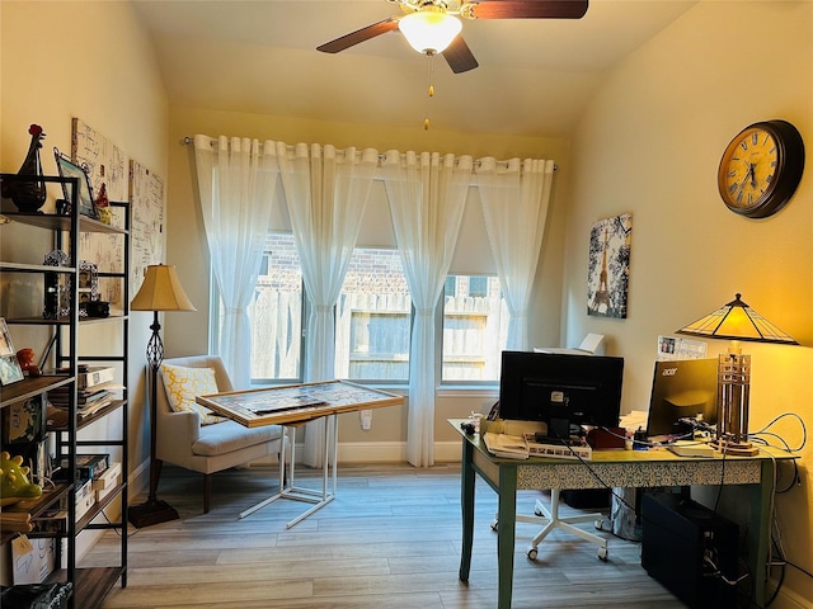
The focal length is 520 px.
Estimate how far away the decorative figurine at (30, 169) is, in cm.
190.2
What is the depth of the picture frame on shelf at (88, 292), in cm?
236.9
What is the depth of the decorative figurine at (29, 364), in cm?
189.9
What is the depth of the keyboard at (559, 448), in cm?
220.3
